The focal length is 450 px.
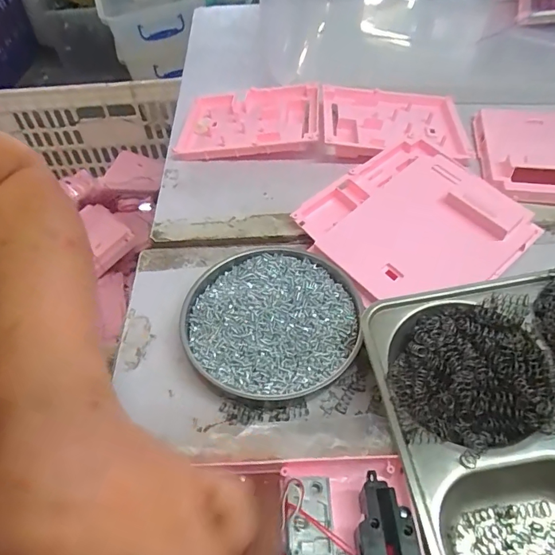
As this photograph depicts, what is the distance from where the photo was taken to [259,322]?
346 millimetres

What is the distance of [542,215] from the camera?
0.421 metres

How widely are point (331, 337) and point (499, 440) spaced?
0.127 metres

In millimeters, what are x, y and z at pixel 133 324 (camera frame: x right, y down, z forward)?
(-117, 39, 365)

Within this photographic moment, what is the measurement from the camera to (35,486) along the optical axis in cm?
17.4

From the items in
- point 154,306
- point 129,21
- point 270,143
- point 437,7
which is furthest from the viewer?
point 129,21

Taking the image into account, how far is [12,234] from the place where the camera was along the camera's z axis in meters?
0.286

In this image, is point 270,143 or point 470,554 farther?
point 270,143

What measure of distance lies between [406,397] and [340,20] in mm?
825

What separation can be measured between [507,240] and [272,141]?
24.7 centimetres

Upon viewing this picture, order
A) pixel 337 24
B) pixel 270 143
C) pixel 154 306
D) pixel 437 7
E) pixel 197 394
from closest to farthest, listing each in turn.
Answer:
pixel 197 394 → pixel 154 306 → pixel 270 143 → pixel 437 7 → pixel 337 24

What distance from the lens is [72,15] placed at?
1.950 m

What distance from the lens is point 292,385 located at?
0.311 metres

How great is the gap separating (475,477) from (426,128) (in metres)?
0.382

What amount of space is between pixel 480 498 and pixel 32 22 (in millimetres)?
2518

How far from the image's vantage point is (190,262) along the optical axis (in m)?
0.407

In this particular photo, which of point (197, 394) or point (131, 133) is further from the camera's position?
point (131, 133)

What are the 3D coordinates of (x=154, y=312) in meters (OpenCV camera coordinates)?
(-0.102, 0.029, 0.372)

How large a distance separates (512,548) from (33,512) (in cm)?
24.5

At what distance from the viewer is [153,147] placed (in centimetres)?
128.1

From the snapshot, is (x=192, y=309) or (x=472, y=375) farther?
(x=192, y=309)

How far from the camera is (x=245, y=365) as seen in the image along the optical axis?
326mm

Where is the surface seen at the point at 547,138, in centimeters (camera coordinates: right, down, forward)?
(30.9, -15.9, 51.0)
